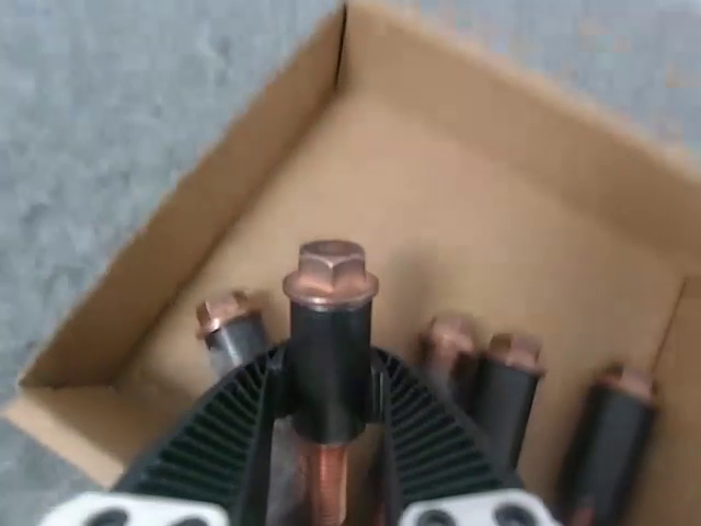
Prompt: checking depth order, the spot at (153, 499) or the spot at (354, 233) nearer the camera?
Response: the spot at (153, 499)

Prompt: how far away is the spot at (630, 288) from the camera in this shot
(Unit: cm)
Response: around 18.1 centimeters

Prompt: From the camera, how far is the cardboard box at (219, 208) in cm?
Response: around 15.5 centimeters

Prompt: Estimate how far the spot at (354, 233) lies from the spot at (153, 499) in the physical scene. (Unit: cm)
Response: around 11.5 centimeters

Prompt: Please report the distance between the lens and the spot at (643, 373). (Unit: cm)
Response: around 15.2 centimeters

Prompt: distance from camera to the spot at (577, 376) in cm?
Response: around 16.8 centimeters

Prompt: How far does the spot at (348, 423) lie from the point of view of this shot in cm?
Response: around 11.4 centimeters

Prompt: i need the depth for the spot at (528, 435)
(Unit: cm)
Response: around 15.9 centimeters

